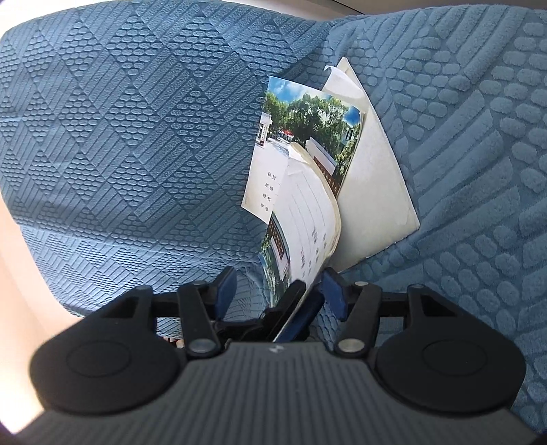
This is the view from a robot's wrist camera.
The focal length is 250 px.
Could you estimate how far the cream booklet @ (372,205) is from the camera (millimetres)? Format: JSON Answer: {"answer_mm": 140}
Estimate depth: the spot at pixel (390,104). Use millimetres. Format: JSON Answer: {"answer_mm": 128}
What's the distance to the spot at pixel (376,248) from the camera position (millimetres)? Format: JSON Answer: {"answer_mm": 133}
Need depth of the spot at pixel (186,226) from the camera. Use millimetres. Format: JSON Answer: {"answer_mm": 343}
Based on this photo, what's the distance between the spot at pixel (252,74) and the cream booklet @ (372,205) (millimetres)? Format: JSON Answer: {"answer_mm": 214}
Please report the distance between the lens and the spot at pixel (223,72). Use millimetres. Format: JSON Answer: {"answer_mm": 252}
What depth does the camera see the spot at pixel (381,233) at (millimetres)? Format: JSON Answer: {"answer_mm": 130}
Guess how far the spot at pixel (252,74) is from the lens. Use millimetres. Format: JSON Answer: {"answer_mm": 260}
